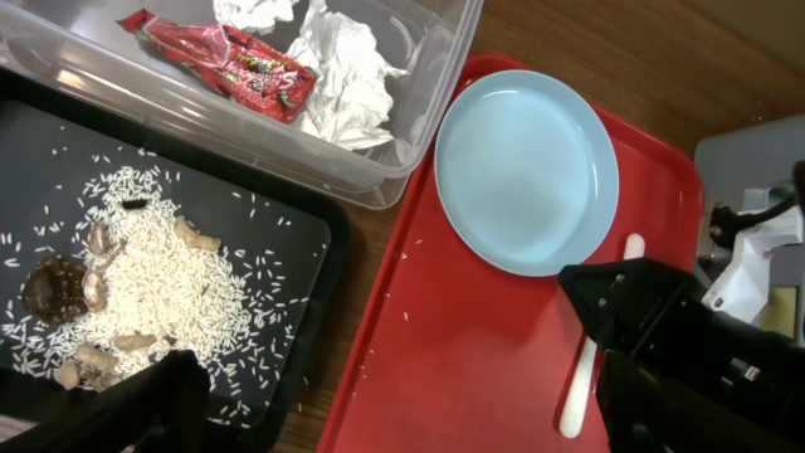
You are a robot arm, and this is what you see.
(1) find the forward offset of the light blue plate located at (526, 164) from the fingertips along the gripper's axis
No need to be exact.
Solution: 30cm
(2) If we only count the gripper's forward direction, how far is the black tray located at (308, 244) from the fingertips? No need to be exact.
Solution: 21cm
(3) Along the direction of approach, how far does the red wrapper lie ahead of the tips? No need to be exact.
Solution: 25cm
(4) Need to align with the red wrapper: what's my horizontal and vertical correction? No need to be exact.
Solution: 12cm to the left, 4cm up
(5) quick check: the light blue plate left or right of the tool tip
Solution: Right
